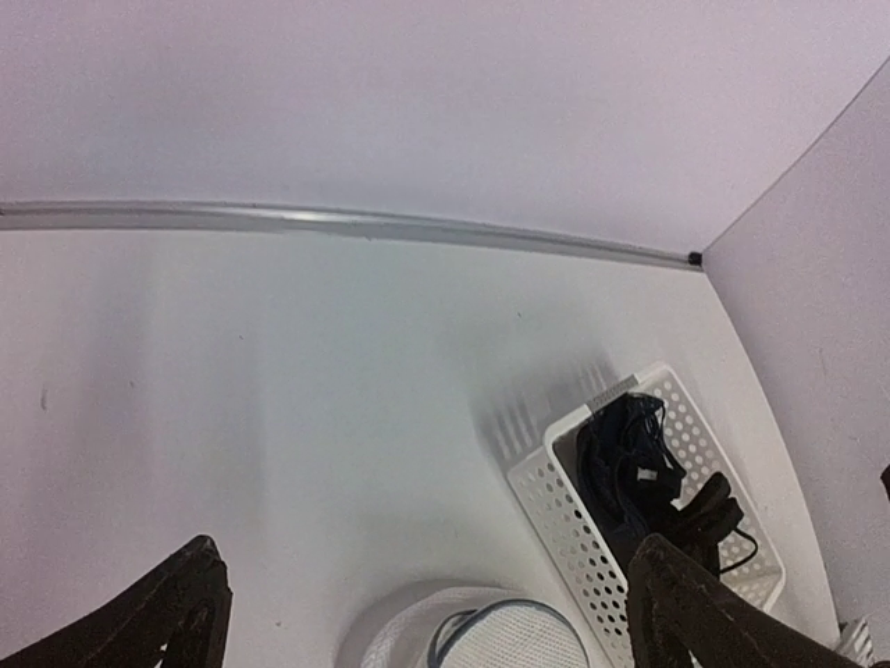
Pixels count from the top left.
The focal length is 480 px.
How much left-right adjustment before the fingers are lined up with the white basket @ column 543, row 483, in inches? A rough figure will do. From here, 4 in to the right.
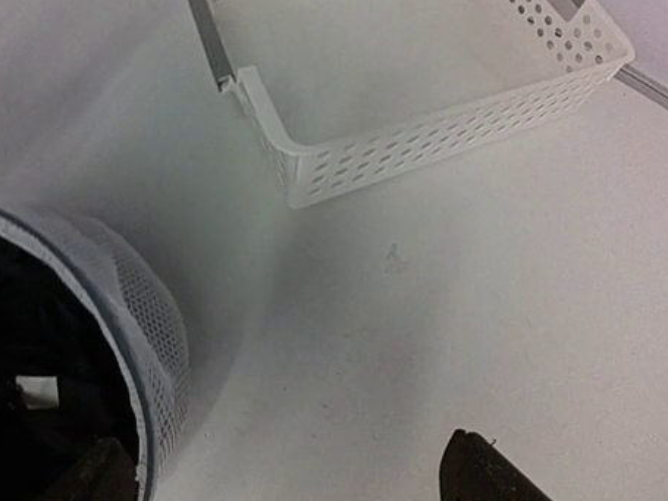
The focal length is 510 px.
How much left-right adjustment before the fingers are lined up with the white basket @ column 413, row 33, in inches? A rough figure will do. From here, 4 in to the right.
